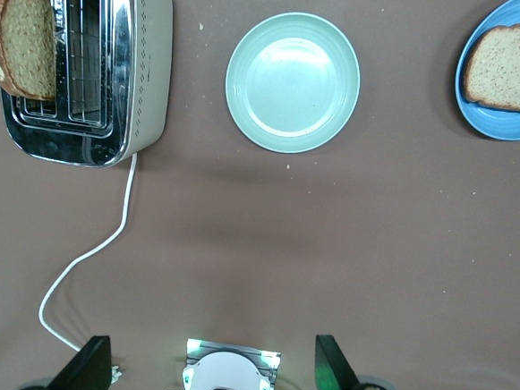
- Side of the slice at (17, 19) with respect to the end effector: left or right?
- Left
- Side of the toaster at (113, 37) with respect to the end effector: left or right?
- Left
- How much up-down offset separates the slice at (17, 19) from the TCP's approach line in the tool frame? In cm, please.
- Up: 23.6 cm
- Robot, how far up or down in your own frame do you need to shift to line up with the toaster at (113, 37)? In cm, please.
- Up: 22.8 cm
